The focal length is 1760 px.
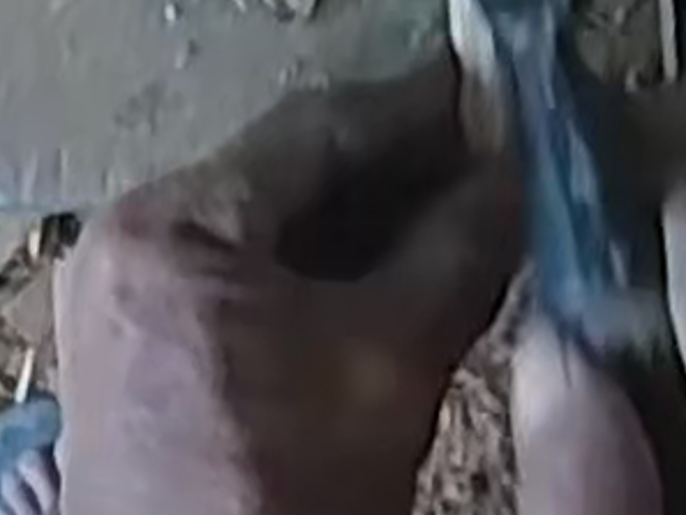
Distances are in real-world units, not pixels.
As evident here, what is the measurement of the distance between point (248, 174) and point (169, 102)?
0.062 m

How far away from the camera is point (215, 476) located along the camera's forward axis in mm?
325

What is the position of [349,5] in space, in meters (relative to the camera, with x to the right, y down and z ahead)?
(0.001, -0.058, 0.407)

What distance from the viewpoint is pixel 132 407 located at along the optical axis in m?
0.336

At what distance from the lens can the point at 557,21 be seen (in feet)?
1.188

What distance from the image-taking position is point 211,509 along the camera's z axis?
1.063 feet

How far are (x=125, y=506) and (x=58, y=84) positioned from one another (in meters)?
0.118

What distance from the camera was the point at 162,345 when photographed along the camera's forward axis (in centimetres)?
33.4

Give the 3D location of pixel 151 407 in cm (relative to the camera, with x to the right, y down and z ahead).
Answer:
(-3.6, 2.9, 33.3)

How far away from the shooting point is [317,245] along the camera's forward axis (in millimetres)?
369

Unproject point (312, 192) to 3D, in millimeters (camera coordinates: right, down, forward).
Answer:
(-6, -13, 360)

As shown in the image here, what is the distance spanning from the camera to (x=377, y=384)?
1.128 ft

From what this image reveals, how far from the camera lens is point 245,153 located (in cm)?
35.6

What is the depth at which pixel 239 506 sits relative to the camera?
0.324 m
